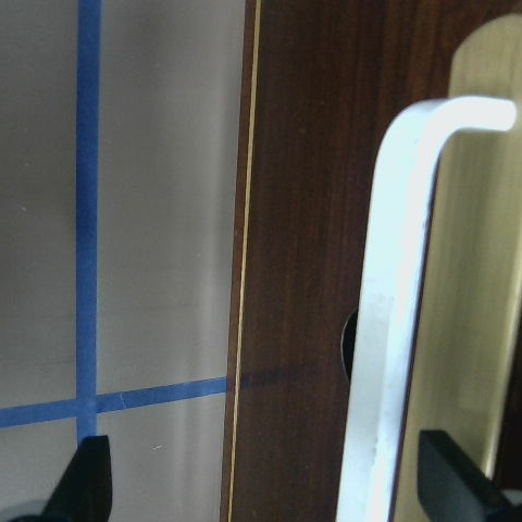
<question>How do I reposition the tool tip sideways and up or down so it's aimed at the brass plate near (491, 273)?</question>
<answer>0.056 metres to the right, then 0.058 metres up</answer>
<question>How far do the fingertips need to slide left or right to match up with the pale metal handle near (393, 325)?</question>
<answer>0.030 metres to the right</answer>
<question>Looking at this photo, what's the depth of the pale metal handle near (393, 325)?</question>
<answer>0.123 metres</answer>
<question>Am I supposed to move up or down in my camera frame to point at the pale metal handle near (393, 325)?</question>
<answer>up</answer>
<question>At what distance from the camera does the brass plate near (491, 273) appear?</question>
<answer>0.128 metres</answer>
